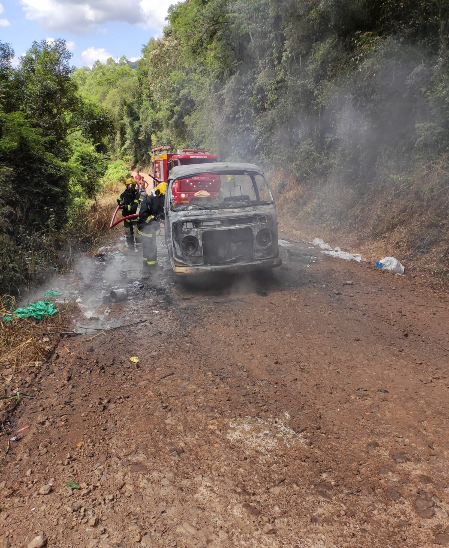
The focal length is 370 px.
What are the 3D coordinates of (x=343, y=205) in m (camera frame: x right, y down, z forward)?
(3.30, -1.91, 10.36)

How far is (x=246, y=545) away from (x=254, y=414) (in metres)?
1.13

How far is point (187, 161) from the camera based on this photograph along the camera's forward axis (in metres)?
14.0

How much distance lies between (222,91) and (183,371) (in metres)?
17.9

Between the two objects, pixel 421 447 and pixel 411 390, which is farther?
pixel 411 390

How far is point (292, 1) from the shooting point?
11391mm

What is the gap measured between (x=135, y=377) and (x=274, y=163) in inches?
507

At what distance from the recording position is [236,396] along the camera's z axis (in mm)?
3373

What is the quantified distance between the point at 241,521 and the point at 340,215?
9293mm

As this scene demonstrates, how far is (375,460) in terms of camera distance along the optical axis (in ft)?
8.54

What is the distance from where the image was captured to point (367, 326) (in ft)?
15.6

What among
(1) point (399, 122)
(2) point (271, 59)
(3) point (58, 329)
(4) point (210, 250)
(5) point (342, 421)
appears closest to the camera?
(5) point (342, 421)

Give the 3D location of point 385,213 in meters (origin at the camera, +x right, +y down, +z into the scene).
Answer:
(3.73, -1.39, 8.64)

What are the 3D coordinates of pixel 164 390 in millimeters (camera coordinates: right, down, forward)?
(-554, 1074, 3455)

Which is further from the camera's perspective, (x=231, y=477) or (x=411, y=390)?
(x=411, y=390)

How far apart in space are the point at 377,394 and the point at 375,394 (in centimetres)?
2

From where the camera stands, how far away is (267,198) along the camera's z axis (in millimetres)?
13906

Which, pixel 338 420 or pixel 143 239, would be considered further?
pixel 143 239

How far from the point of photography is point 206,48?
19984 mm

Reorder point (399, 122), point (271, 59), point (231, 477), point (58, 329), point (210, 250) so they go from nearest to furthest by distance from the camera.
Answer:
point (231, 477) < point (58, 329) < point (210, 250) < point (399, 122) < point (271, 59)

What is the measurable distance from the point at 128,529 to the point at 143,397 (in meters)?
1.29

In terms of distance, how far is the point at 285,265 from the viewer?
756cm

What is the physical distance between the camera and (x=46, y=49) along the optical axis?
12547 mm
